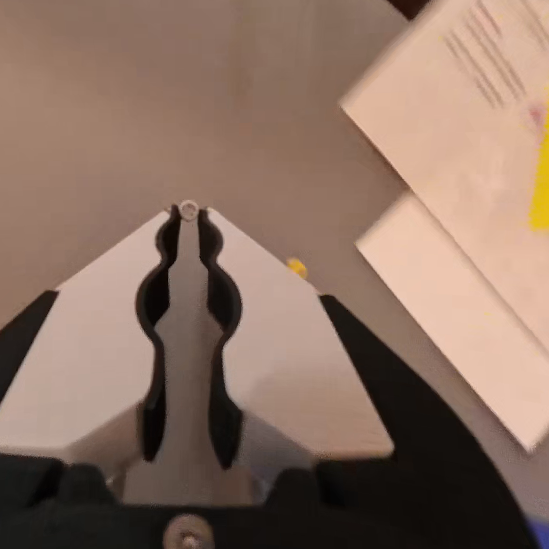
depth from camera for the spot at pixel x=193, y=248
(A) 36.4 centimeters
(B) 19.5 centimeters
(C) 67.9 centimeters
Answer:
B
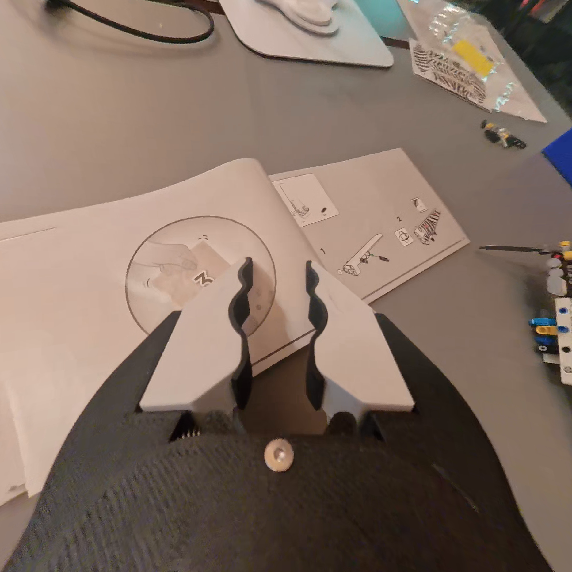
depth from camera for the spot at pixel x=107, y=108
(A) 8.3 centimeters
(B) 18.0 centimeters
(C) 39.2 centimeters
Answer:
B
